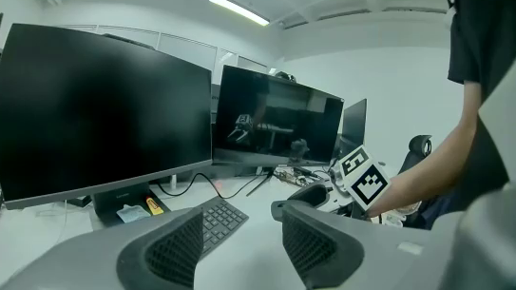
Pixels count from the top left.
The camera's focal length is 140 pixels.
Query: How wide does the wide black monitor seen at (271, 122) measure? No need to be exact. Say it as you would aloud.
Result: Thirty-six centimetres.
